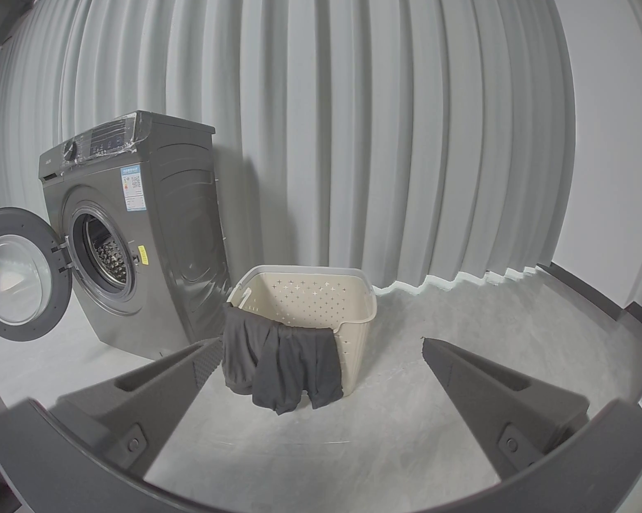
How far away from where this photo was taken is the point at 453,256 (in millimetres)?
1141

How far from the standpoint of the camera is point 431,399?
0.607 meters

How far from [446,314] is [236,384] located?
98.7cm

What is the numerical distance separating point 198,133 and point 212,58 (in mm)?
454

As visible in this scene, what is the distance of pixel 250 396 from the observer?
63.8 centimetres

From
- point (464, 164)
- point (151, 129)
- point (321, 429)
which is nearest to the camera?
point (151, 129)

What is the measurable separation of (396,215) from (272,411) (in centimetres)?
97.1

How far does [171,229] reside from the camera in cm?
52.0

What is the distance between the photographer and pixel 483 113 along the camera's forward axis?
779 millimetres

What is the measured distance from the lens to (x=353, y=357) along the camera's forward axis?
1.779 feet

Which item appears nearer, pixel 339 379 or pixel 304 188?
pixel 339 379

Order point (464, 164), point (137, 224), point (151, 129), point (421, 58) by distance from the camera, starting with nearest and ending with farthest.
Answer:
point (151, 129), point (137, 224), point (421, 58), point (464, 164)

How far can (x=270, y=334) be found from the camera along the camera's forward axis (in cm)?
48.8

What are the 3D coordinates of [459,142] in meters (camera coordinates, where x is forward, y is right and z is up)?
(0.879, 0.717, 0.565)

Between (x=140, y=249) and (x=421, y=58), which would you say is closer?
(x=140, y=249)

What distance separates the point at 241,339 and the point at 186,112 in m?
1.023

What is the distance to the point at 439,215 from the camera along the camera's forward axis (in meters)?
1.068

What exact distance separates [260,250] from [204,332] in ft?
1.617

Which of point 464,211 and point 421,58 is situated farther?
point 464,211

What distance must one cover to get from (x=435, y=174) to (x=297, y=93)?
76.6 centimetres

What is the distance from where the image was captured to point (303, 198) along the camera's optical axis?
99.6 centimetres

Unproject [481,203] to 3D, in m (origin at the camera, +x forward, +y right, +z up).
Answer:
(1.028, 0.927, 0.282)

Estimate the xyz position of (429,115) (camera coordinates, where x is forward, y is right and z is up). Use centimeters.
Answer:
(81.5, 52.7, 65.9)
